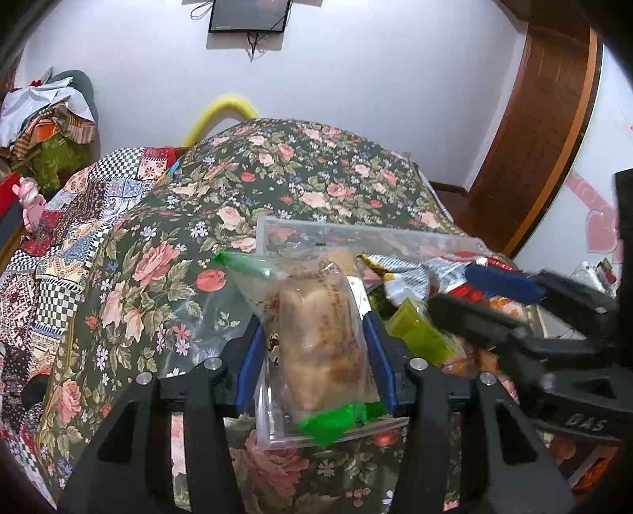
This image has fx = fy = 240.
Q1. which one closer to camera, the point at (383, 149) or the point at (186, 221)? Tell me briefly.
A1. The point at (186, 221) is in front.

Q2. What is the depth value of the point at (301, 408)? (Unit: metres) No need to be exact. Tell me briefly.
A2. About 0.09 m from the camera.

Q3. Report the point-to-point distance between the point at (383, 149) and the point at (186, 221). (Unit: metres) No need to be exact. Tell me briefly.
A3. 0.58 m or so.

Q4. Can you see whether the point at (380, 125) or the point at (219, 85) is farther from the camera? Tell me briefly.
A4. The point at (380, 125), I'd say.

Q5. Out of the point at (325, 118) and the point at (292, 154), which is closer in? Tell me briefly.
A5. The point at (292, 154), it seems.

Q6. what is distance between the point at (292, 154) and the point at (380, 125)
(Unit: metres) No need to be exact. Tell me briefly.
A6. Looks like 1.26 m.

Q7. How far is it from the point at (325, 118) over to the point at (301, 408)? (Unit: metres) No need to be exact. Tell me briefly.
A7. Around 1.58 m.

